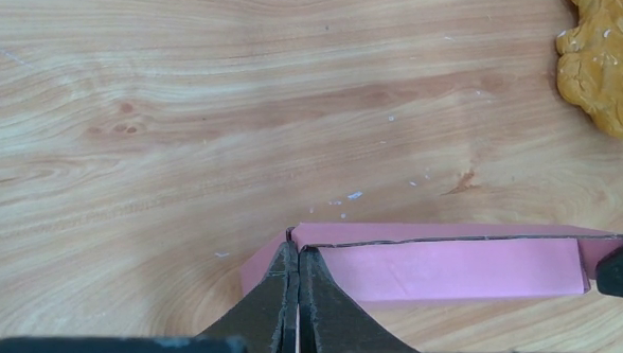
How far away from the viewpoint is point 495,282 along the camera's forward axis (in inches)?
6.56

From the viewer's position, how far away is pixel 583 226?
11.88 inches

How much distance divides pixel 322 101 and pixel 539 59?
0.170 meters

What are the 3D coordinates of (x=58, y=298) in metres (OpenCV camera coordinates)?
(-0.110, 0.053, 0.194)

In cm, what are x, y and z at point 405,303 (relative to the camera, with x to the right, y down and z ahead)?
(3.2, 4.4, 15.7)

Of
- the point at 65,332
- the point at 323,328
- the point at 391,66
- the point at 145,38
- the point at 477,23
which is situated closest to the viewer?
the point at 323,328

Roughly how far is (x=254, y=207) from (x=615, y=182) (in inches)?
10.11

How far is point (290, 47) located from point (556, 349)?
0.783 ft

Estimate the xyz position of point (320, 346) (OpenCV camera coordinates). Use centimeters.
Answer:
(0.1, 2.7, 7.1)

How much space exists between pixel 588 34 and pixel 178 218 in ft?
0.985

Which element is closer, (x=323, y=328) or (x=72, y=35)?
(x=323, y=328)

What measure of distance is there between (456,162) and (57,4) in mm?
232

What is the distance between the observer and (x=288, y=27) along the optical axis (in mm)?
265

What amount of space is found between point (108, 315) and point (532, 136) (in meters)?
0.274

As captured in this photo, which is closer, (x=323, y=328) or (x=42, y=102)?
(x=323, y=328)

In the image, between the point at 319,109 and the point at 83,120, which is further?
the point at 319,109

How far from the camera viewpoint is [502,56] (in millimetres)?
314

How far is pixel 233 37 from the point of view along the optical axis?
251mm

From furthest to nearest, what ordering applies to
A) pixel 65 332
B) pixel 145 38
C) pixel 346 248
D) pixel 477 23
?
pixel 477 23 → pixel 145 38 → pixel 65 332 → pixel 346 248

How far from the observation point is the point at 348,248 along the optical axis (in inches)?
5.92

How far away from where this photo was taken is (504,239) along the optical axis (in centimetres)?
17.1

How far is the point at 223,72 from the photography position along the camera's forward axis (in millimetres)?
245

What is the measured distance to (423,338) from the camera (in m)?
0.245
